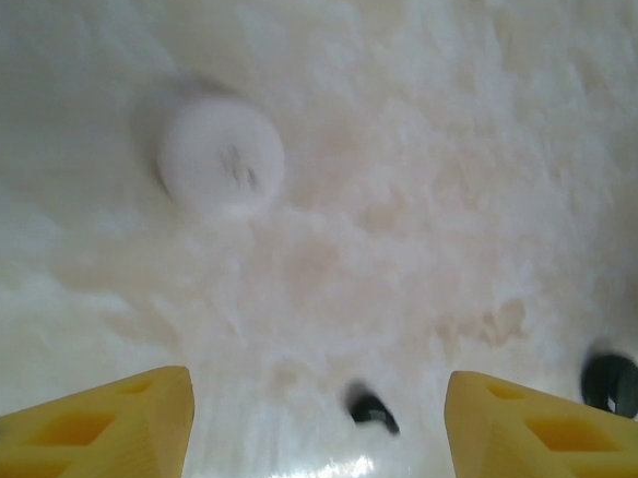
real distance the white round charging case at x=220, y=156 to pixel x=415, y=338 (m)	0.140
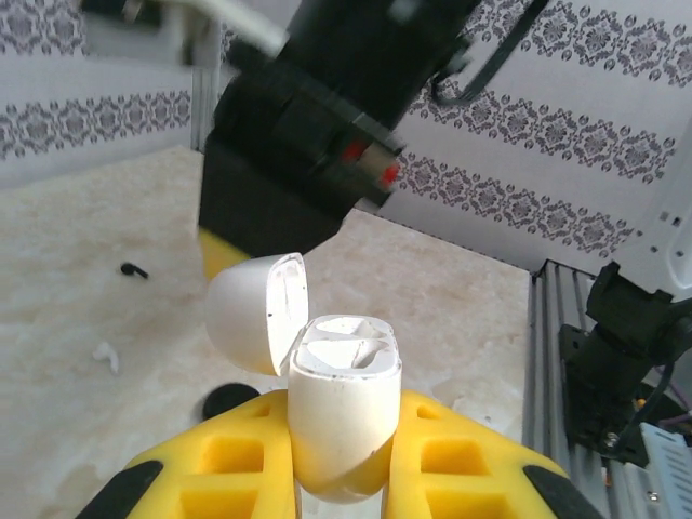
real distance pixel x=424, y=438 to the white charging case at x=344, y=395 (m)	0.015
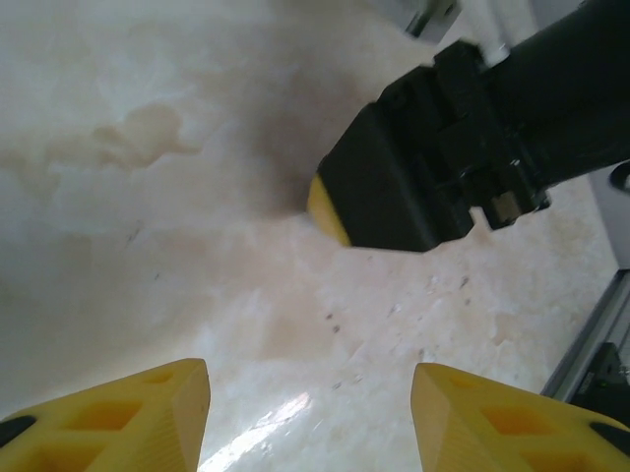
real distance pixel x=325, y=324 to the marble table at x=197, y=197 (m)	0.096
